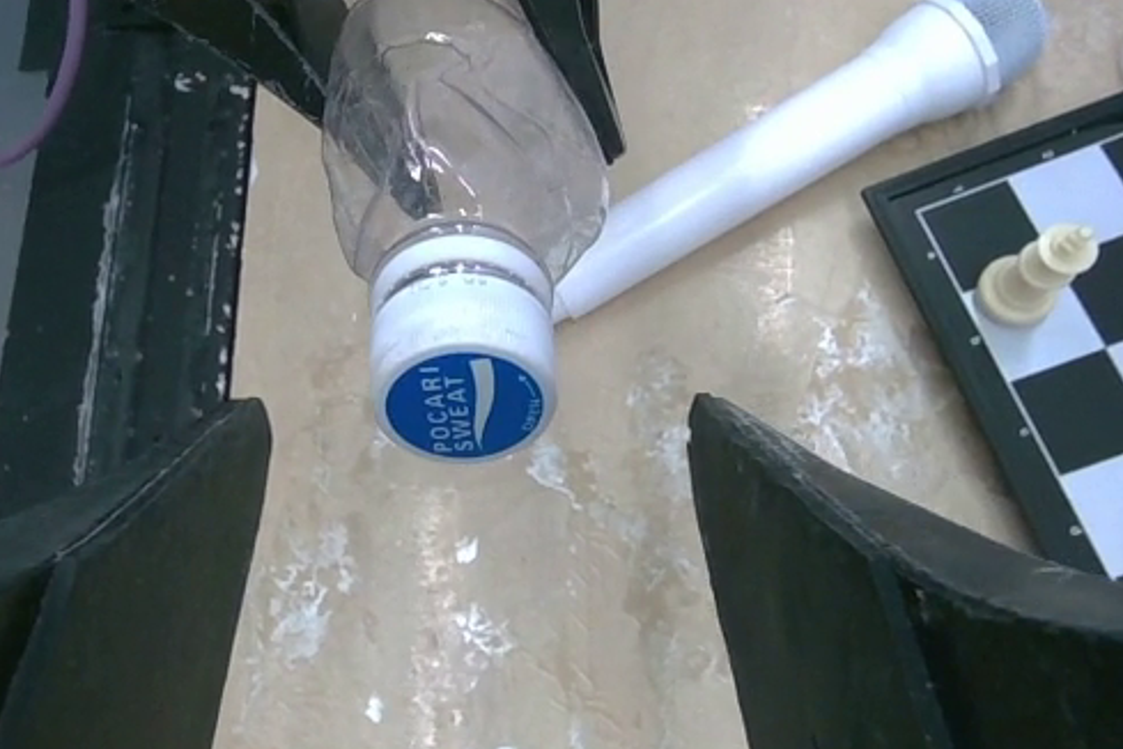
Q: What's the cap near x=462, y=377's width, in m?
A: 0.028 meters
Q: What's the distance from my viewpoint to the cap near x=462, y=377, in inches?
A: 5.3 inches
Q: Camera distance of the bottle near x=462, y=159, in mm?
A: 161 millimeters
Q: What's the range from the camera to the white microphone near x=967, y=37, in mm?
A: 329 millimeters
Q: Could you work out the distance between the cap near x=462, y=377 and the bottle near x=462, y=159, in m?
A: 0.045 meters
